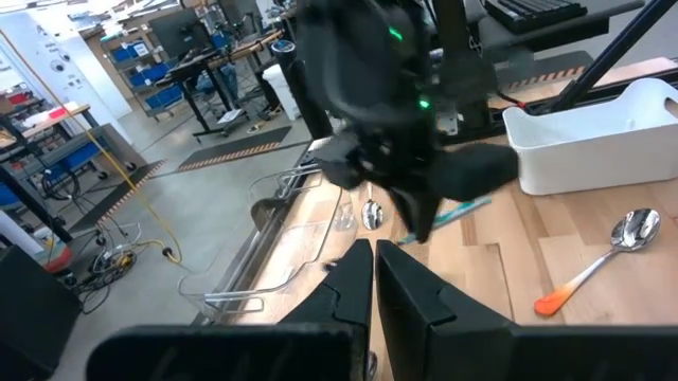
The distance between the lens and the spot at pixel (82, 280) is eight feet.
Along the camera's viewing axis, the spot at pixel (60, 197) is ten feet out.
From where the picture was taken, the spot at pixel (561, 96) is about two feet away.
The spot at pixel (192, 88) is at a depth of fourteen feet.
